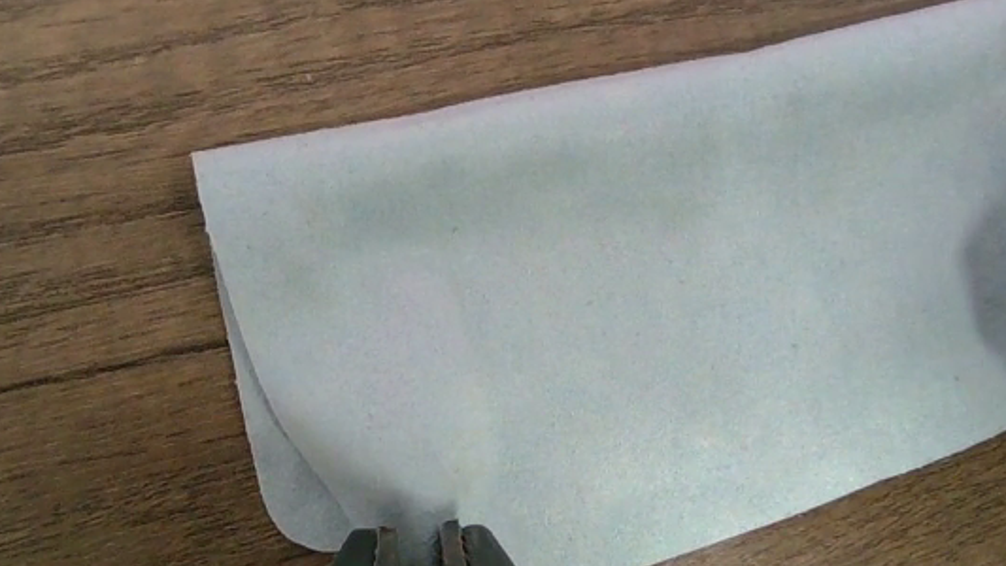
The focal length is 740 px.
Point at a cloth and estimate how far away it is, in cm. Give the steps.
Location: (621, 321)
Edge pixels: (603, 78), (698, 546)
Size in pixels = sqrt((698 - 603)^2 + (546 - 78)^2) = 478 px
True size: about 7.0 cm
Depth = focal length * true size / size in pixels = 740 * 7.0 / 478 = 10.8 cm
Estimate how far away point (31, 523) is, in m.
0.09
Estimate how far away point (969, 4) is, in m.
0.12
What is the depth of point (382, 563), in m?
0.08
